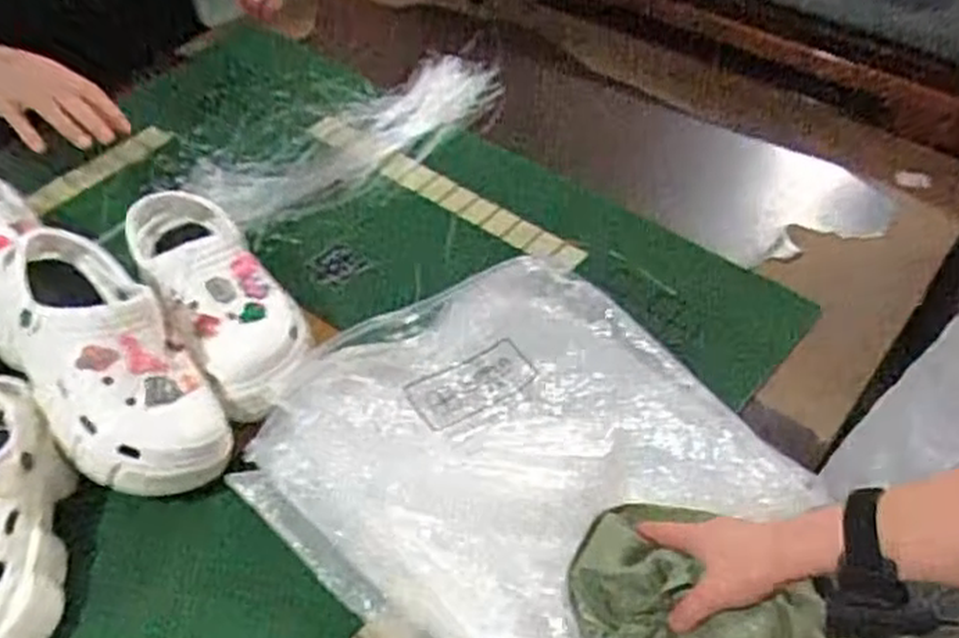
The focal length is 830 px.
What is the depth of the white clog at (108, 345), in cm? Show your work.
Opposite edges: (24, 237), (183, 494)
Actual size ≈ 24.6 cm
Size in the image = √((183 - 24)² + (494 - 237)²) = 302 px
Depth = focal length × actual size / size in the image = 830 × 24.6 / 302 = 67.6 cm
